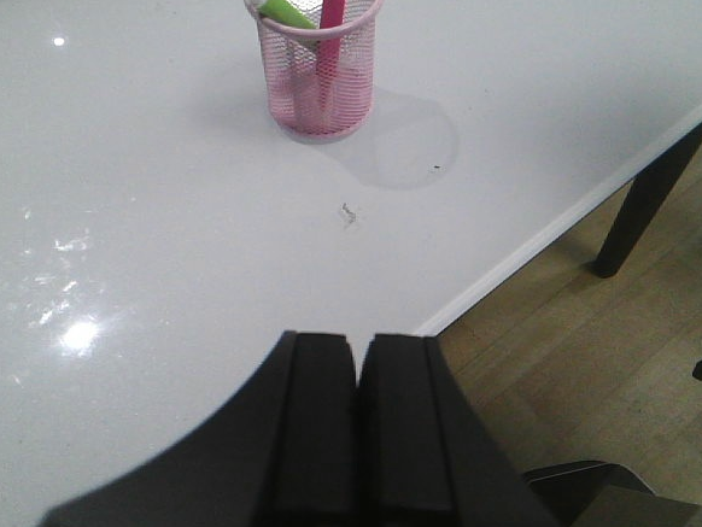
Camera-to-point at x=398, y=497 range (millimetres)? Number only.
71
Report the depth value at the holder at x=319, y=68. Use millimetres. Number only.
378
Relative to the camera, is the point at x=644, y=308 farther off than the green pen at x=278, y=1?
Yes.
